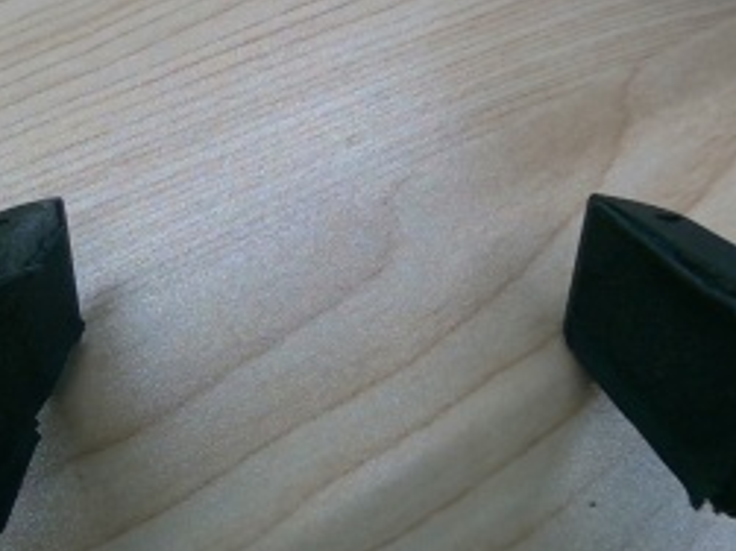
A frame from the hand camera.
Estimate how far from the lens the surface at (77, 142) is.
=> 11.1 centimeters, roughly.
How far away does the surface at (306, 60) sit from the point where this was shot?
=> That's 12.4 centimeters.
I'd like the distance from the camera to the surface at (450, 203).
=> Approximately 11.5 centimeters.
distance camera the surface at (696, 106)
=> Approximately 13.0 centimeters.
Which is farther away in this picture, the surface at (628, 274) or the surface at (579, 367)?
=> Probably the surface at (579, 367).
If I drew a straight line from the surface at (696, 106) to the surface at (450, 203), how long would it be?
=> They're about 5.4 centimeters apart.
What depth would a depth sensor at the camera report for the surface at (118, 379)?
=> It's about 9.6 centimeters away.
